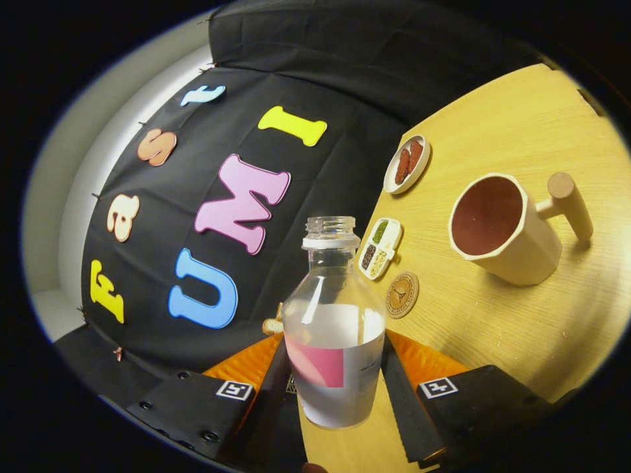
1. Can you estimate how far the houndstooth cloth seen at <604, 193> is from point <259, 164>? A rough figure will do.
I can't tell, because I don't see any houndstooth cloth.
2. Estimate how far from the lens the wooden table seen at <503, 328> is. A rough figure will do.
Looks like 133 mm.
3. Distance from camera: which is greater, the small white divided dish or point <459, 332>?
the small white divided dish
4. How far off is the oval dish from whoever took this picture? A rough figure will do.
That's 534 mm.
